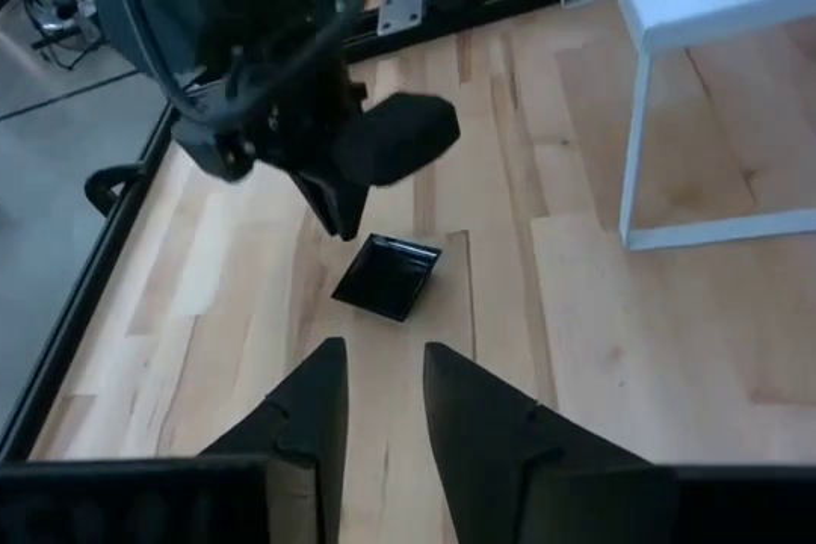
### Please estimate how far the small black square plate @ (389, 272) lies ahead of the gripper tips along its pointing axis. Report lengths in metres. Return JSON.
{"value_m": 0.24}

